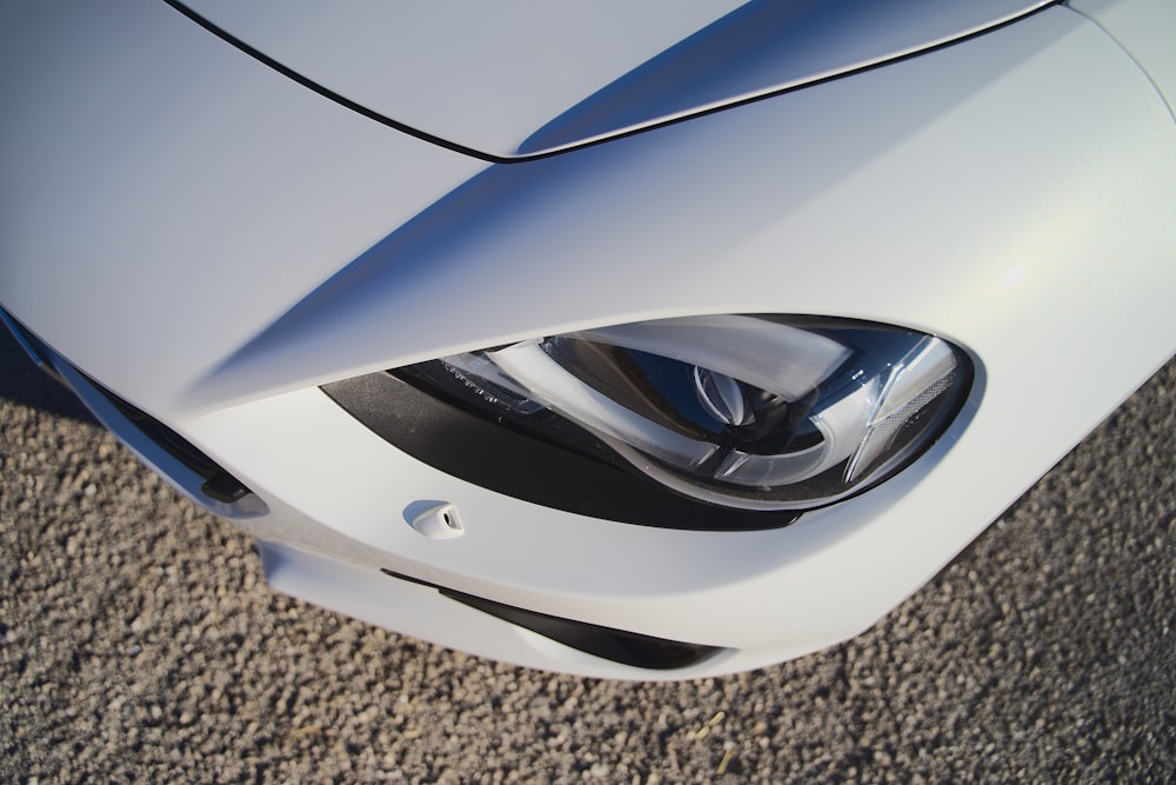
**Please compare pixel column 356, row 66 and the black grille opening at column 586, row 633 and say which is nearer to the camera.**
pixel column 356, row 66

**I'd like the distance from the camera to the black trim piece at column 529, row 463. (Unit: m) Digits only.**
1.30

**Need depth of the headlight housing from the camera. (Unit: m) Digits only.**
1.23

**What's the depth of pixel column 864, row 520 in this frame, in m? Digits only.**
1.25

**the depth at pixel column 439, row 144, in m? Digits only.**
1.24

